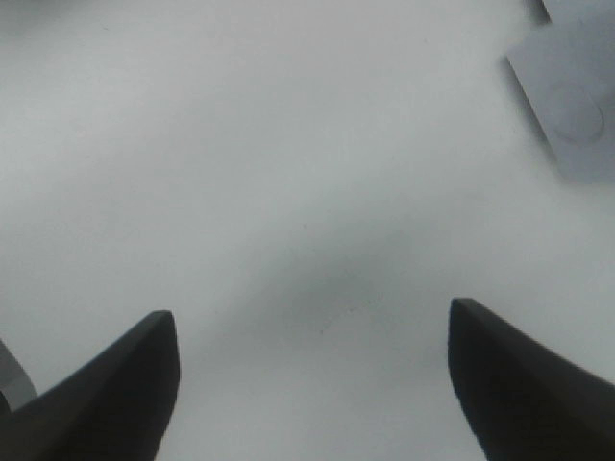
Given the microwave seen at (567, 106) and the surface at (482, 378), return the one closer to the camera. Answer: surface at (482, 378)
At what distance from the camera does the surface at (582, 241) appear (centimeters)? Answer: 31.3
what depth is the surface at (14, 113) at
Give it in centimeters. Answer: 24.1
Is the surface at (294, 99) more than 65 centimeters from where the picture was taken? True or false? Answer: false
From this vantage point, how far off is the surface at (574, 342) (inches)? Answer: 12.5
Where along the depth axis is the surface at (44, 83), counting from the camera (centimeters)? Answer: 24.3
